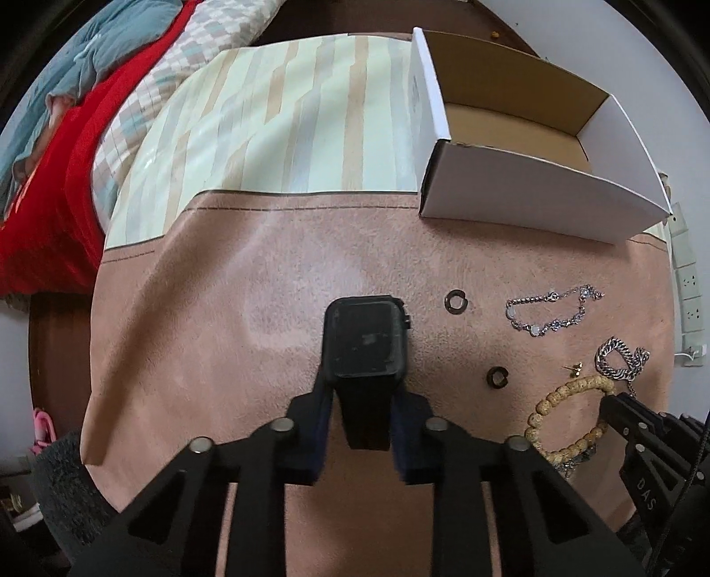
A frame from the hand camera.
What is the depth of the cardboard box at pixel x=516, y=141 relative to the black smartwatch, as seen from the camera: farther or closer?
Answer: farther
Tell me whether the cardboard box at pixel x=516, y=141 is left or right of the striped cloth at pixel x=311, y=115 in the image.
Answer: right
With the camera as the reference point, is the striped cloth at pixel x=311, y=115 closer or farther than the black smartwatch?
Answer: farther
In the photo, is the black smartwatch right or left of the cardboard box at pixel x=516, y=141?
Answer: left
is the black smartwatch more than 64 mm across
Answer: no
vertically in the picture, does the black smartwatch go down or up to reach the cardboard box at pixel x=516, y=141?
Answer: up
